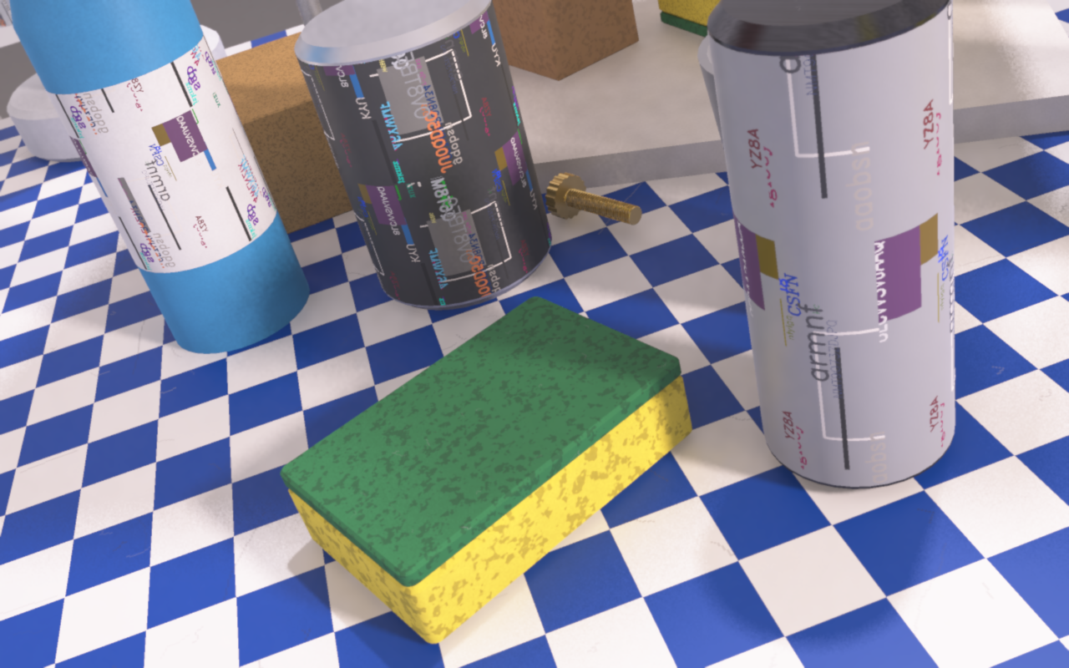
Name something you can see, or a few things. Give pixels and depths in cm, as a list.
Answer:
- can [428, 146]: 37.4 cm
- bolt [575, 200]: 44.4 cm

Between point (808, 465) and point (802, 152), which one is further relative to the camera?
point (808, 465)

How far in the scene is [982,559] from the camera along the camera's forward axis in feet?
0.870

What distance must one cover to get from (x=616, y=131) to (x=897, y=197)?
254 millimetres

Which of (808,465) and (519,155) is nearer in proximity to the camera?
(808,465)

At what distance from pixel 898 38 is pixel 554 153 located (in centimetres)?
26.8

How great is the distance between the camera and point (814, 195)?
0.782 feet

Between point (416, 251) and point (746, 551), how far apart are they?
6.99 inches

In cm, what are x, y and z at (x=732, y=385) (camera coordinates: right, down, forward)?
(6.4, 1.7, 34.2)

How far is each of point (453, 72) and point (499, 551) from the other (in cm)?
17.0

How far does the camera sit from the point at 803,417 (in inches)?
11.07

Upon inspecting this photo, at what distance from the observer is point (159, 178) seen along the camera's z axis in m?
0.387

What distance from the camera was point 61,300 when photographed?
19.89 inches

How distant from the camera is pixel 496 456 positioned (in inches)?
11.56

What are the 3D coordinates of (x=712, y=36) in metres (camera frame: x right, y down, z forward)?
(0.040, -0.067, 0.238)

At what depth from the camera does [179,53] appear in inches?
14.81

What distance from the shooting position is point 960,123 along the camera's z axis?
0.428 metres

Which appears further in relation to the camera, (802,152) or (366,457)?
(366,457)
